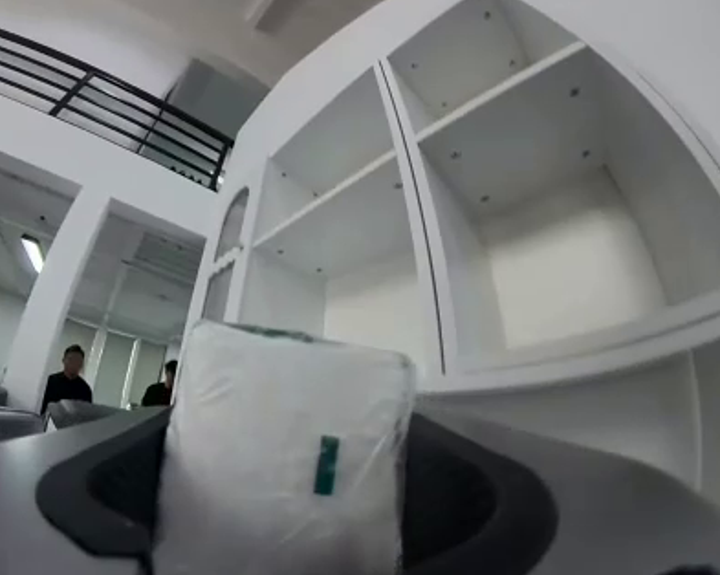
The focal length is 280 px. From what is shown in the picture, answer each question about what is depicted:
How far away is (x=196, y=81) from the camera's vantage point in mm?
2621

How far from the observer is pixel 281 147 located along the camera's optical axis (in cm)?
69.3

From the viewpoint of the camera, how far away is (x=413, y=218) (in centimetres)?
33.4

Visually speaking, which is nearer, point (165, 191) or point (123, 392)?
point (165, 191)

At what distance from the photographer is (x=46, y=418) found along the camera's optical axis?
575mm

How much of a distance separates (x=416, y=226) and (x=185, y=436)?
310 mm

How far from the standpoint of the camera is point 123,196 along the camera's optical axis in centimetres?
136.2

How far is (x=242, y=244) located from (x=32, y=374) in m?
1.483

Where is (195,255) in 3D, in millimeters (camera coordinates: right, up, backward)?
(-1505, 296, -2231)

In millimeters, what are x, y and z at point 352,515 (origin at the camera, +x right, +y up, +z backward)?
(2, -66, -69)

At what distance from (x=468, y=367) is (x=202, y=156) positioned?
2780 mm

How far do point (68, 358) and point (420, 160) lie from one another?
297.9 cm

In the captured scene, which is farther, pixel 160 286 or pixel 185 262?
pixel 160 286

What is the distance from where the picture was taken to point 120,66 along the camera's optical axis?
5.632ft

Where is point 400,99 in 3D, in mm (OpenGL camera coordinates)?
(80, 306, -415)

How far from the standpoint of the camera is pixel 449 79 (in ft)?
1.767

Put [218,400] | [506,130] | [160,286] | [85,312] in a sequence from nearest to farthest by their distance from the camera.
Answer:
[218,400] → [506,130] → [160,286] → [85,312]

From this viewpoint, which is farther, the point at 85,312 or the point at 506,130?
the point at 85,312

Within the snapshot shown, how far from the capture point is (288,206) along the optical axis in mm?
732

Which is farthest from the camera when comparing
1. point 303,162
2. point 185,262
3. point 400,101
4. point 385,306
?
point 185,262

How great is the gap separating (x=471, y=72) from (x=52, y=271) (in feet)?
6.656

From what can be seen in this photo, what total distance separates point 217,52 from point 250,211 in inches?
137.93

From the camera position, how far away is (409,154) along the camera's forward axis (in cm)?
36.9
